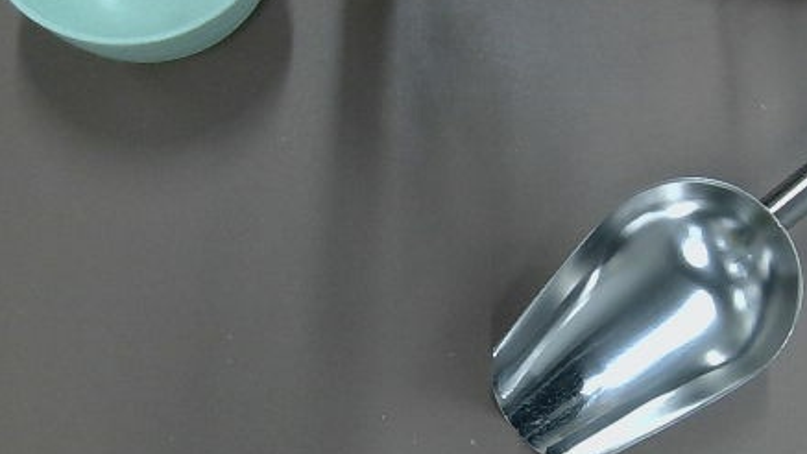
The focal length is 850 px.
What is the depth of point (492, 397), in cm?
40.7
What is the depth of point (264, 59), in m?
0.43
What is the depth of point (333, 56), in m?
0.43
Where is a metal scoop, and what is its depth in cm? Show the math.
Pixel: (658, 316)
Opposite edges: (654, 187), (792, 325)
Size in pixels = √((792 - 654)² + (325 - 187)²) = 195 px
True size ≈ 8.7 cm
Depth = focal length × true size / size in pixels = 850 × 8.7 / 195 = 37.9 cm
